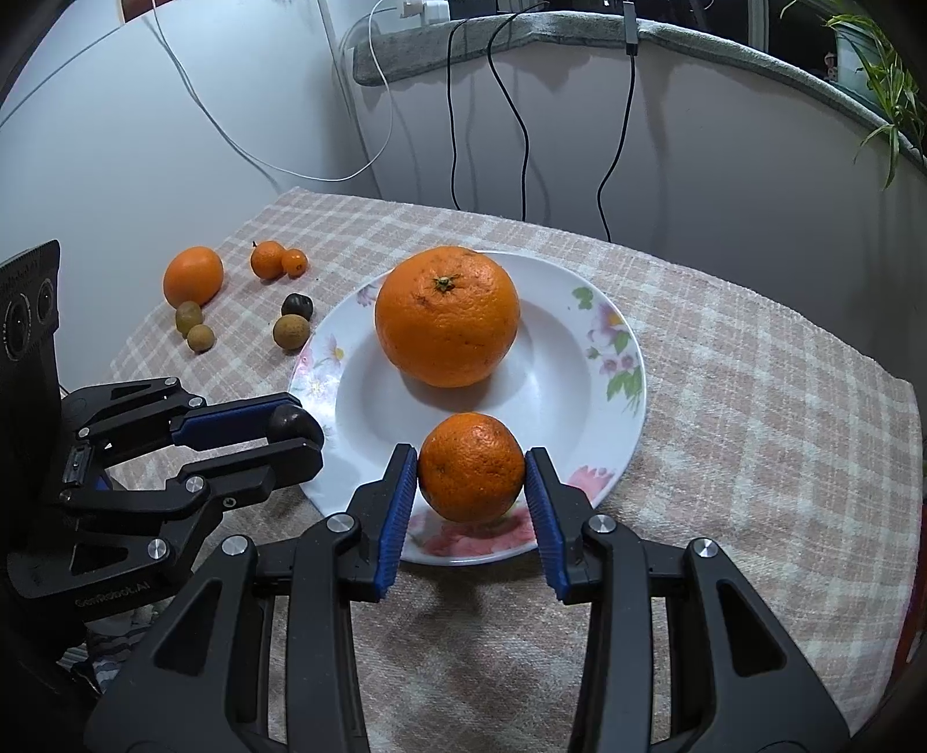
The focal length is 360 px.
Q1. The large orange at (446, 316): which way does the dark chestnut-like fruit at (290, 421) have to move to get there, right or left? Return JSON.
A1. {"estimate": "right"}

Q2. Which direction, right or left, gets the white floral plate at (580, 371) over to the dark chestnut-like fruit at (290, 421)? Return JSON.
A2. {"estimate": "left"}

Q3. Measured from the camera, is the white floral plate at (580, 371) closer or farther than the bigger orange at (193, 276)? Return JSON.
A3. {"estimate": "closer"}

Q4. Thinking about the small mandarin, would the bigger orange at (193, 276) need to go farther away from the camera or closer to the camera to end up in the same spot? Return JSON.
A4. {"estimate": "closer"}

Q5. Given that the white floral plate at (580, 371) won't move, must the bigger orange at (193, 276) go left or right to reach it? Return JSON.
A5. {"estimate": "right"}

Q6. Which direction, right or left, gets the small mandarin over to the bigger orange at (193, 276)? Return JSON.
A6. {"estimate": "left"}

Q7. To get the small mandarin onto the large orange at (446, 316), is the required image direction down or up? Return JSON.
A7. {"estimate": "up"}

